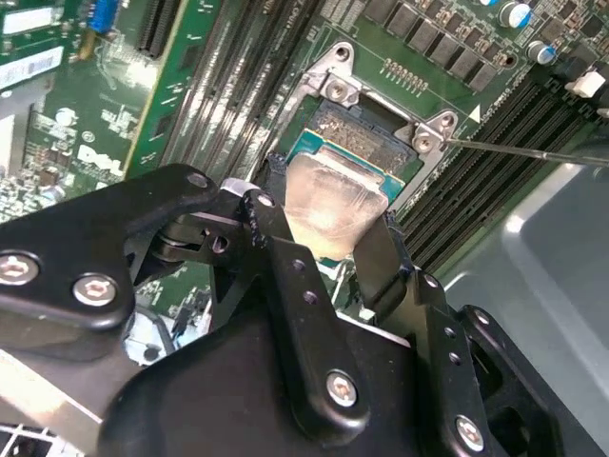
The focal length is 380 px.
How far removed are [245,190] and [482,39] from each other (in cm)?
11.3

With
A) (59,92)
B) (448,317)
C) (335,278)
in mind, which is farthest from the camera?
(335,278)

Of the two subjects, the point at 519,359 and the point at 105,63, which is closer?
the point at 519,359

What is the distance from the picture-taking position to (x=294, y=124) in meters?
0.168

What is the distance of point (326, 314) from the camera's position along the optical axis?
0.077 metres

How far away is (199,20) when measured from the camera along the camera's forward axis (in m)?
0.128

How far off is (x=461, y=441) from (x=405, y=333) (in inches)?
1.42

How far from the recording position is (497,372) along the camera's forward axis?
0.322 feet

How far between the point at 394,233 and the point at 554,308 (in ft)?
0.264

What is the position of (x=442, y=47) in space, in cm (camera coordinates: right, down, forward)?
(5.5, -7.1, 14.7)

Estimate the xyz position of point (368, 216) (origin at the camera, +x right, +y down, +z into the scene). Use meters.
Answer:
(0.026, -0.004, 0.150)

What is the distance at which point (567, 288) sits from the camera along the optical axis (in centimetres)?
15.7

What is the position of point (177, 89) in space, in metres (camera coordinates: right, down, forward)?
(-0.049, -0.053, 0.146)

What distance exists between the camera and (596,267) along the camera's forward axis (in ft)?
0.497

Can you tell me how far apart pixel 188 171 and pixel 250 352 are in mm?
58

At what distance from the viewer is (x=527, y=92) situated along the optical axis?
15.8 centimetres

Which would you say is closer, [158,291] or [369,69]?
[369,69]

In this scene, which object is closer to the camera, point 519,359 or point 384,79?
point 519,359

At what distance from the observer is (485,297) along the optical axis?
0.628ft

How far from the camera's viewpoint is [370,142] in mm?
171

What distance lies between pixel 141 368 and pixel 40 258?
24 mm

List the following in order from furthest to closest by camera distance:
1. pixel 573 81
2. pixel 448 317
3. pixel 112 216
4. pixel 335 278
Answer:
1. pixel 335 278
2. pixel 573 81
3. pixel 448 317
4. pixel 112 216
